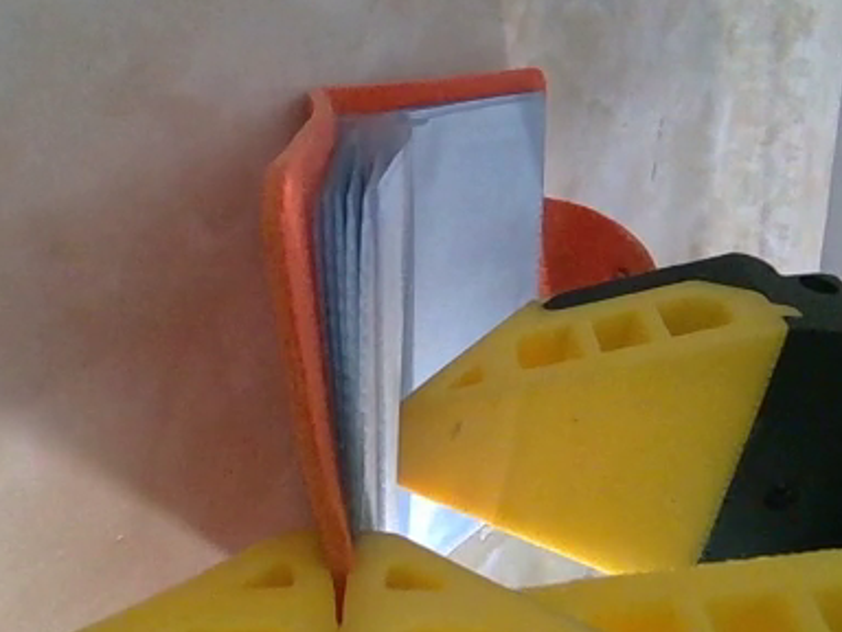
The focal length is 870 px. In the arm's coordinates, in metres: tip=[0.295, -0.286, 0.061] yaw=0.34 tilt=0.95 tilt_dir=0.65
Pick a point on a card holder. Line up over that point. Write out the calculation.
Card holder: pixel (299, 325)
Where the gripper would land: (82, 472)
Offset right in the image ~ -0.010 m, after correcting for the viewing angle (in raw pixels, the point is right of the landing spot)
Offset up in the image ~ 0.031 m
Image right, in the arm's axes = (cos(yaw), sin(yaw)) = (cos(0.34), sin(0.34)) = (0.943, 0.333)
Image up, in the arm's axes = (-sin(yaw), cos(yaw)) = (-0.333, 0.943)
Move = offset right * image right + offset up * image up = -0.010 * (0.943, 0.333) + 0.031 * (-0.333, 0.943) = (-0.020, 0.026) m
Goal = tip + move = (0.295, -0.286) + (-0.020, 0.026) = (0.275, -0.260) m
Length of the move = sqrt((-0.020)**2 + 0.026**2) = 0.033 m
Lined up before moving (within 0.02 m)? 0.033 >= 0.02, so no
